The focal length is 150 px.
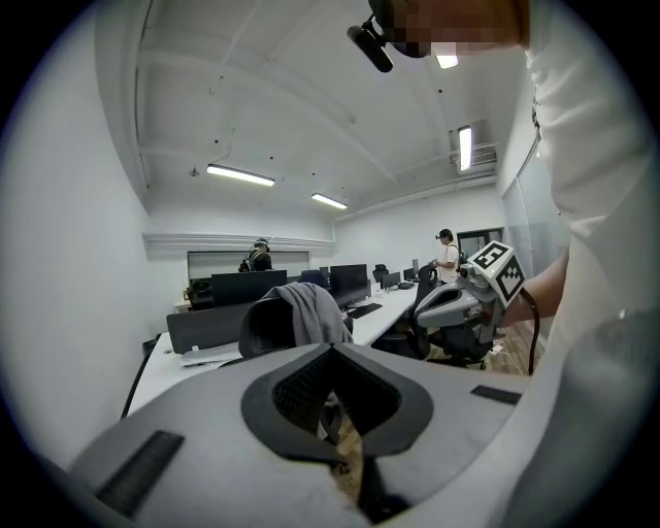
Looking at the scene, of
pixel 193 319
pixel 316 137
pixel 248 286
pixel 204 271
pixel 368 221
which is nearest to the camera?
pixel 193 319

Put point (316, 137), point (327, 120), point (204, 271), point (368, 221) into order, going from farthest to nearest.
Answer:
point (368, 221)
point (204, 271)
point (316, 137)
point (327, 120)

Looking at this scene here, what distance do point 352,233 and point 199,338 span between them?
5408 millimetres

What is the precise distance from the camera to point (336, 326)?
419 mm

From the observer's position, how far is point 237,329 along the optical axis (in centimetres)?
99.4

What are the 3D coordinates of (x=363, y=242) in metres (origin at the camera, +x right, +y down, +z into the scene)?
(1.146, -0.757, 5.336)

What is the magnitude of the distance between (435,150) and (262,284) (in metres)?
4.58

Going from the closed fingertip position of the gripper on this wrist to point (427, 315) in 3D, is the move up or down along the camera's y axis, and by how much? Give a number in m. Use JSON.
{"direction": "down", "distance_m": 0.035}

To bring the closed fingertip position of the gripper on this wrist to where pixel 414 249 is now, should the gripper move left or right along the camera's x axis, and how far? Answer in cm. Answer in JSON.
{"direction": "right", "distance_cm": 242.2}

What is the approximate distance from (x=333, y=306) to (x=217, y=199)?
4628 mm

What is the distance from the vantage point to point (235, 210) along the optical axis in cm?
375.9

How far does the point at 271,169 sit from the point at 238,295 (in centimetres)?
352.8

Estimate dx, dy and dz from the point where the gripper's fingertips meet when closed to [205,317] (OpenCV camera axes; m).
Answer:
(-0.849, 0.302, 0.741)

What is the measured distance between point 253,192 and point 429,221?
518.8cm

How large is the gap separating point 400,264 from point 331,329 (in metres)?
4.57

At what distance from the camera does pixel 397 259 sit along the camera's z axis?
14.884ft

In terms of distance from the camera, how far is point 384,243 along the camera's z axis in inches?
190.34

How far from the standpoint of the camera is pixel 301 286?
17.81 inches

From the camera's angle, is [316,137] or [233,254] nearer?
[316,137]

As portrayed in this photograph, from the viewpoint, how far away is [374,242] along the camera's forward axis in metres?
5.05

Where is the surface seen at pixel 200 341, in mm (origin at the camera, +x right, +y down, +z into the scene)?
(-864, 515, 789)

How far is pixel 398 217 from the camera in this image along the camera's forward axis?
4518 mm

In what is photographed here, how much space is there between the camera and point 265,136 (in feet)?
7.82

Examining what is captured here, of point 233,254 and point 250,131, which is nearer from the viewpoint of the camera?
point 250,131

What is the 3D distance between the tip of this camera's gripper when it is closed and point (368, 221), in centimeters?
550.2

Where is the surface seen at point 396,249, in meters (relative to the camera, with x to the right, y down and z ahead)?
(2.023, -0.475, 4.558)

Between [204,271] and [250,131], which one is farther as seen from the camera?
[204,271]
